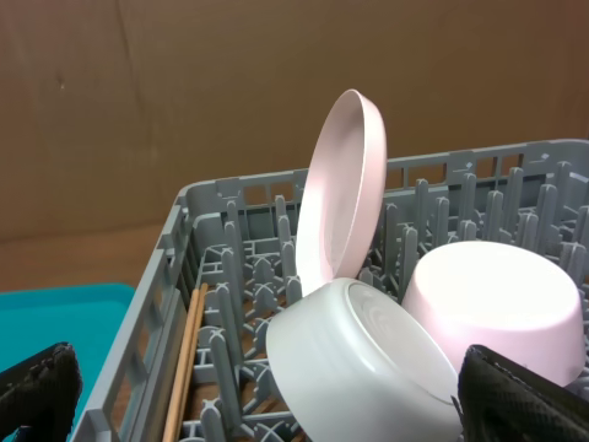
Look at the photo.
In camera coordinates, the spot at column 158, row 98 has a depth of 53.4 cm.
The camera is separated from the spot at column 169, row 47 by 50.6 cm.
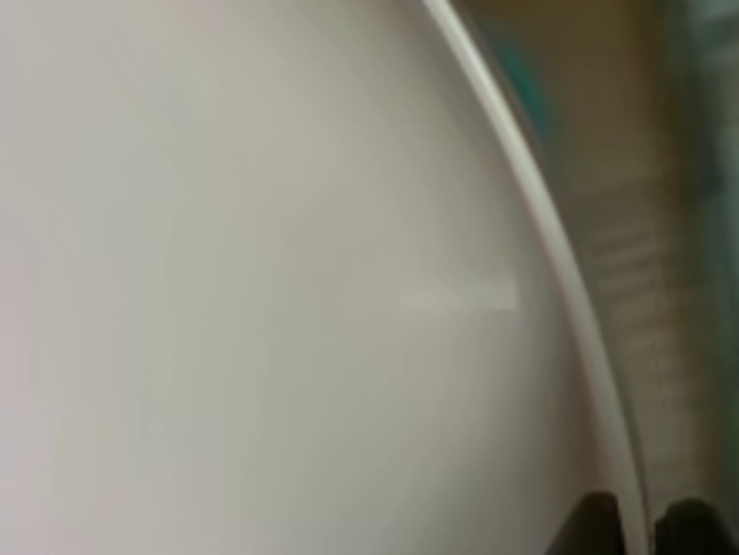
In camera coordinates, the spot at column 639, row 334 has a depth of 33.3 cm.
The camera is separated from the spot at column 1, row 388 by 16.2 cm.
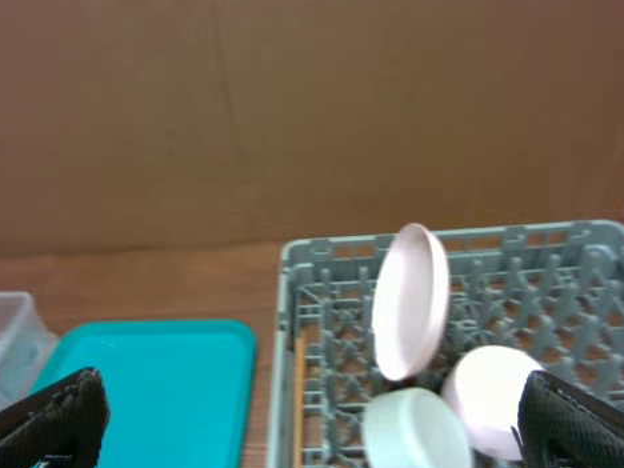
In camera coordinates, the spot at column 64, row 439 has a depth of 8.0 cm.
The camera is separated from the spot at column 246, row 248 by 78.9 cm.
